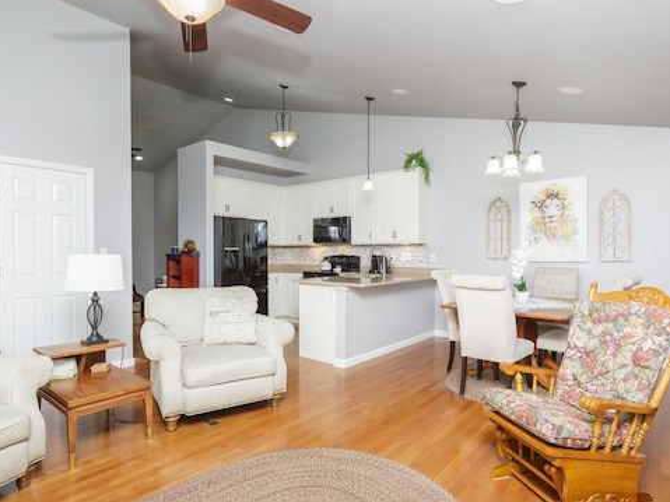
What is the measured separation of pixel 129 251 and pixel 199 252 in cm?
153

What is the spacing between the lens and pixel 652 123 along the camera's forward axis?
13.7 feet

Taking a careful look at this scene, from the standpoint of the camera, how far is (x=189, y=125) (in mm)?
7795

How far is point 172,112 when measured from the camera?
23.6 feet

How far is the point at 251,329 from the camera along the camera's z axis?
347cm

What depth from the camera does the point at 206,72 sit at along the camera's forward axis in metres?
5.38

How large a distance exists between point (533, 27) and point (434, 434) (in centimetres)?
263

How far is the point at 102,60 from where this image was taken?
4129 mm

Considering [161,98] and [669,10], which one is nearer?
[669,10]

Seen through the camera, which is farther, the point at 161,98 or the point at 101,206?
the point at 161,98

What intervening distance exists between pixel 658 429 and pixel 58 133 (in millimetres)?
5286

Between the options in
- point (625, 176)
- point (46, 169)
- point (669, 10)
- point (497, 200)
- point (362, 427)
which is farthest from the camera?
point (497, 200)

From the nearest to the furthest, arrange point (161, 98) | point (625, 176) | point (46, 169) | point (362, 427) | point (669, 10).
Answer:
point (669, 10)
point (362, 427)
point (46, 169)
point (625, 176)
point (161, 98)

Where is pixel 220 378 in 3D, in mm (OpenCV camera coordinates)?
(-791, 876, 3004)

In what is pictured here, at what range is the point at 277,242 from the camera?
7.56 metres

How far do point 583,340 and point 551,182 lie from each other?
3050 mm

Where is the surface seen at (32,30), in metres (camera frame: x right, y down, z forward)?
(-2.57, -1.88, 3.64)

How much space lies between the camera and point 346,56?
380 cm

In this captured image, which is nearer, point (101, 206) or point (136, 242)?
point (101, 206)

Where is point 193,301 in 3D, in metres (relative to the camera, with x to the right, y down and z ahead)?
(-1.13, 0.40, 3.48)

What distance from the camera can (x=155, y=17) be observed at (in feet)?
12.8

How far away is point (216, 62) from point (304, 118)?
258 cm

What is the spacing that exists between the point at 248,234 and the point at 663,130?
17.0ft
